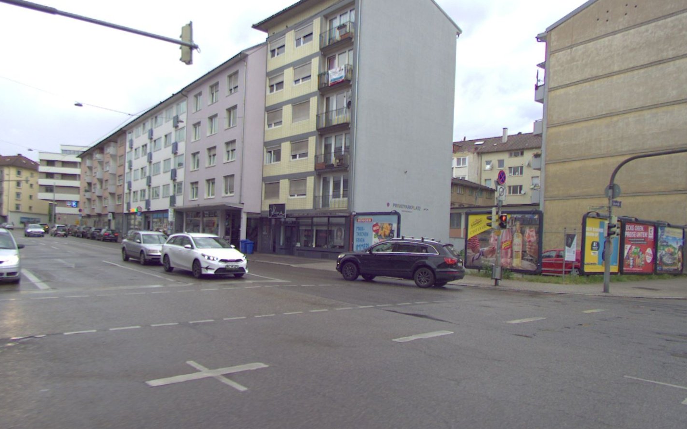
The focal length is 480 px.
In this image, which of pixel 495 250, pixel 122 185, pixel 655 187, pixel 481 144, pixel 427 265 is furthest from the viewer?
pixel 481 144

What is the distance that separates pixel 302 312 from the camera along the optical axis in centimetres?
1023

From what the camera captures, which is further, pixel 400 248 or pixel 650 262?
pixel 650 262

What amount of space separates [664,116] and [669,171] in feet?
11.5

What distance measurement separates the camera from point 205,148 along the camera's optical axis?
43.2m

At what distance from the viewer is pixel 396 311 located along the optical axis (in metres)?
10.9

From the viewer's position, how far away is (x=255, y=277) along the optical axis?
17.0 m

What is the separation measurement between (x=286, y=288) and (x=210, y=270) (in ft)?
9.86

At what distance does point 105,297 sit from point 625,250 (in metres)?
25.0

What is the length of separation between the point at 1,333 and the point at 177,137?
148 ft

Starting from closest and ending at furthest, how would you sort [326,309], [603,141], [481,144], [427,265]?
1. [326,309]
2. [427,265]
3. [603,141]
4. [481,144]

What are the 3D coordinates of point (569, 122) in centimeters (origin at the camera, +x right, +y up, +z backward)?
(1702, 670, -3889)

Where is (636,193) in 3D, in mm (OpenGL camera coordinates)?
(19702, 1293, -34929)

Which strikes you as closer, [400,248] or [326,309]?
[326,309]

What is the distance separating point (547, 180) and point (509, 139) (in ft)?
139

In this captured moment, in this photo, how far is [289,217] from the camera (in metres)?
36.0

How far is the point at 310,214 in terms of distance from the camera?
3224 centimetres

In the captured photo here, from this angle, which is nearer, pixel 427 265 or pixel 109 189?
pixel 427 265

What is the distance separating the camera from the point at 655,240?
28.1 metres

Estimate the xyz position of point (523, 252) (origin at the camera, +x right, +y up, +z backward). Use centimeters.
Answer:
(836, -177, -2344)

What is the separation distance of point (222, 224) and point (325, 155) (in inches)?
506

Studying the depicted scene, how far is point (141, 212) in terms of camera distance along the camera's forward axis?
49.5 metres

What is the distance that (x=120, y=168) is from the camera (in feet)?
217
